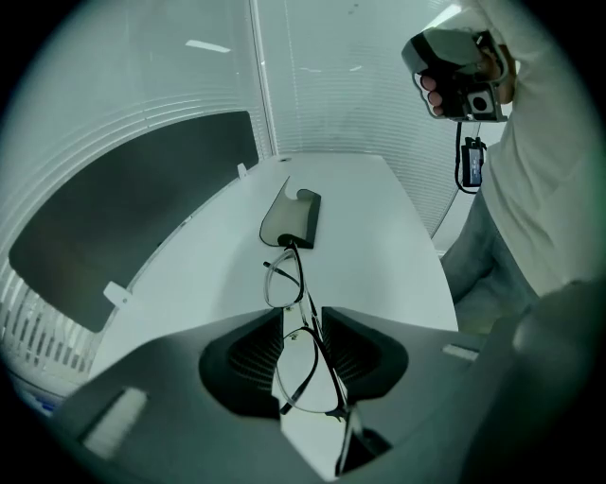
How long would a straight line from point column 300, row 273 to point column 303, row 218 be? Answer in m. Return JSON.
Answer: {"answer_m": 0.120}
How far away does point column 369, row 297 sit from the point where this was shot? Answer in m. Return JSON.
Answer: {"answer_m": 0.171}
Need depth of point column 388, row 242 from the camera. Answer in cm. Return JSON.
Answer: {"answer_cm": 23.1}
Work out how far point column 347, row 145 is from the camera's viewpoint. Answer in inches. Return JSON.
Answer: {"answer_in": 25.4}
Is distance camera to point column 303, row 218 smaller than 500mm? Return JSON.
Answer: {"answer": true}
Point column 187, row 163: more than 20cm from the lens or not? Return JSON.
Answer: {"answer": true}
